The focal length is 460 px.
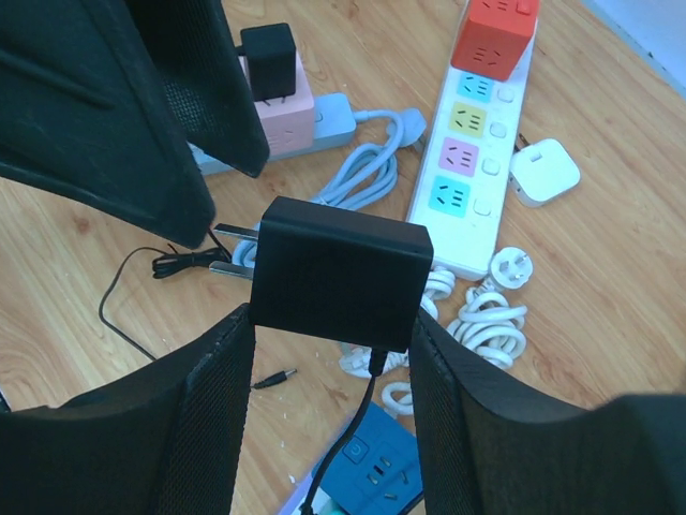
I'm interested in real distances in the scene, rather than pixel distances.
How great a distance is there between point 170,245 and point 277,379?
0.141 metres

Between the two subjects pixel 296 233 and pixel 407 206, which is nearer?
pixel 296 233

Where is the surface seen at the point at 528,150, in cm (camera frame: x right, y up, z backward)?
(18.3, 10.5, -44.7)

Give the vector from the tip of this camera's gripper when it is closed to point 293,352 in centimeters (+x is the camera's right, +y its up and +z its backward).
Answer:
(-3.8, -6.0, -23.5)

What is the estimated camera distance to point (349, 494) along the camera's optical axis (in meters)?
0.273

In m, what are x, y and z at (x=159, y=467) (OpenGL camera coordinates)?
(-0.028, -0.032, -0.072)

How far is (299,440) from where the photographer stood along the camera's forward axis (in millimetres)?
364

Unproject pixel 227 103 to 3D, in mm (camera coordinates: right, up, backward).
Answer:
(-40, 54, -161)

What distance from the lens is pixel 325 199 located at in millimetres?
396

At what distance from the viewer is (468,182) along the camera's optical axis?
0.413 metres

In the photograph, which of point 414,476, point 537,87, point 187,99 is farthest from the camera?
point 537,87

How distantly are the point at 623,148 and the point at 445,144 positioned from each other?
0.684ft

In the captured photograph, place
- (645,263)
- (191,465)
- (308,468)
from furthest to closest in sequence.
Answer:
(645,263), (308,468), (191,465)

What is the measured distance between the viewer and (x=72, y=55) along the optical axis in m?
0.094

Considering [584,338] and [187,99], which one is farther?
[584,338]

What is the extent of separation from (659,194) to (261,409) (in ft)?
1.454

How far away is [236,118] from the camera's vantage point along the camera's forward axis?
0.535 ft

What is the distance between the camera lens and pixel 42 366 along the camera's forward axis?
36.3 cm

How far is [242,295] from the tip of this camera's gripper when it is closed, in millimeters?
259

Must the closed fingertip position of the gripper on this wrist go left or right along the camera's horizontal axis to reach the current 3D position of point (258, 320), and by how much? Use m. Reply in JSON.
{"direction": "left", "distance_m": 0.021}

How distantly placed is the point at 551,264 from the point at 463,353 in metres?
0.369

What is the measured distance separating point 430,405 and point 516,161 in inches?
15.38

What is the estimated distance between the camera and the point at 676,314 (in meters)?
0.426

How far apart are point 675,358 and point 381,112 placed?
1.162 ft

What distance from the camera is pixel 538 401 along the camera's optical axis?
7.3cm

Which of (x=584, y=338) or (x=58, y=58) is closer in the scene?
(x=58, y=58)

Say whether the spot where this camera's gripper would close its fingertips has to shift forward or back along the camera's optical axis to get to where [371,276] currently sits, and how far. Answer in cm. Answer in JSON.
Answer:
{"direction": "back", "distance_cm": 2.2}
